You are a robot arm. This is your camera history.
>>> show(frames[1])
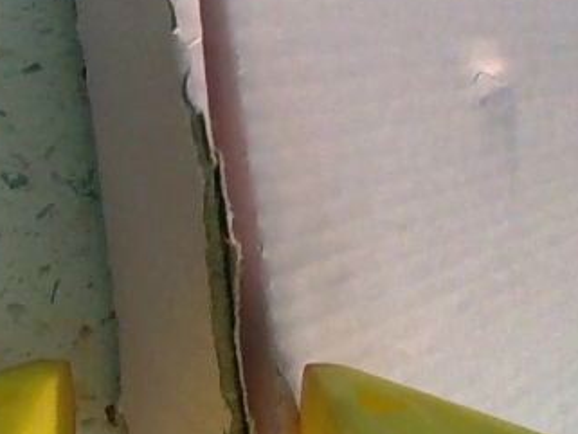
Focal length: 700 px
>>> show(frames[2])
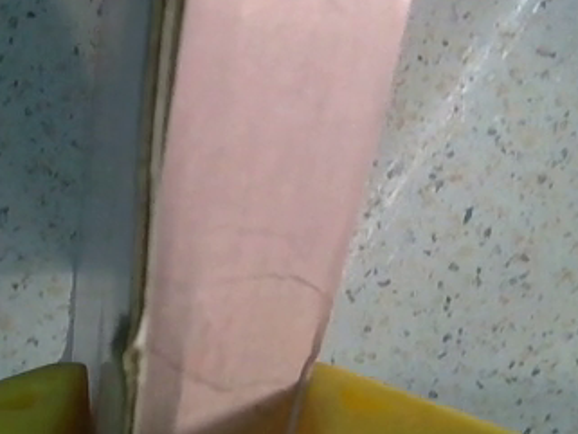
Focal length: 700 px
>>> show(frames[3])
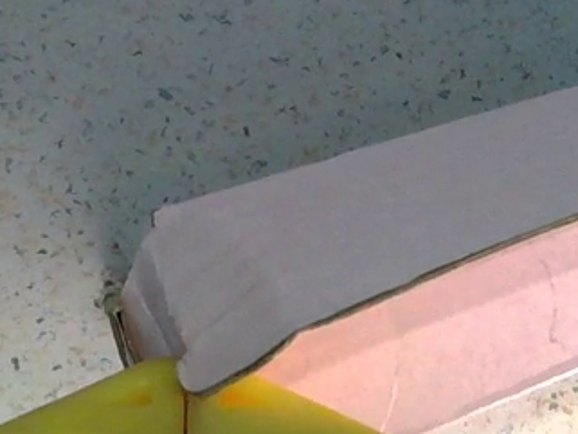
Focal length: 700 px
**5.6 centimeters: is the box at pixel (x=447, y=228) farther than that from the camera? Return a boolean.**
true

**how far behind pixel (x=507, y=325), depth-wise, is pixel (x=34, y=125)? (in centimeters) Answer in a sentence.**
The difference in camera distance, pixel (x=34, y=125) minus pixel (x=507, y=325), is 10.8 centimeters.

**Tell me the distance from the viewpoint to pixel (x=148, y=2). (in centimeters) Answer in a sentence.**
Pixel (x=148, y=2) is at a depth of 21.8 centimeters.

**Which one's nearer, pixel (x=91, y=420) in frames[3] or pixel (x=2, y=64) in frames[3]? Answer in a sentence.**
In the depth comparison of pixel (x=91, y=420) in frames[3] and pixel (x=2, y=64) in frames[3], the closer one is pixel (x=91, y=420) in frames[3].

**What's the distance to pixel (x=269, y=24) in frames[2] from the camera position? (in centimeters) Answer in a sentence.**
Seen from the camera, pixel (x=269, y=24) in frames[2] lies at a depth of 6.5 centimeters.

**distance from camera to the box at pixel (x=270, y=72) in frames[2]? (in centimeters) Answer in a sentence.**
By my estimate, the box at pixel (x=270, y=72) in frames[2] is 6.7 centimeters from the camera.

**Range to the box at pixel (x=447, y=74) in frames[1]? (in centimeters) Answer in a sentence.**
The scene depth at the box at pixel (x=447, y=74) in frames[1] is 12.9 centimeters.

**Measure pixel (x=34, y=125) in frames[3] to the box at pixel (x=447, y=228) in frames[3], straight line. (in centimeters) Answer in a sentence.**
Going straight from pixel (x=34, y=125) in frames[3] to the box at pixel (x=447, y=228) in frames[3] covers 15.4 centimeters.

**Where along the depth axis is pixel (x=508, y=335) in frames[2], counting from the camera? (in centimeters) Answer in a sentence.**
Along the camera's viewing axis, pixel (x=508, y=335) in frames[2] is 25.3 centimeters out.

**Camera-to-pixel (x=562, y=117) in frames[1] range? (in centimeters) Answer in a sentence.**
The depth of pixel (x=562, y=117) in frames[1] is 16.1 centimeters.

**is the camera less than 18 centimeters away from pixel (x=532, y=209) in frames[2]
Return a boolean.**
false

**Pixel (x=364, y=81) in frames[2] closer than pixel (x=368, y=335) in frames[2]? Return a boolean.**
true

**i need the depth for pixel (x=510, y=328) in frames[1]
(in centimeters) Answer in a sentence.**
In camera coordinates, pixel (x=510, y=328) in frames[1] has a depth of 14.4 centimeters.

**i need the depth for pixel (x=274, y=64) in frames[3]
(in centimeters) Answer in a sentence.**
The image puts pixel (x=274, y=64) in frames[3] at a depth of 23.2 centimeters.

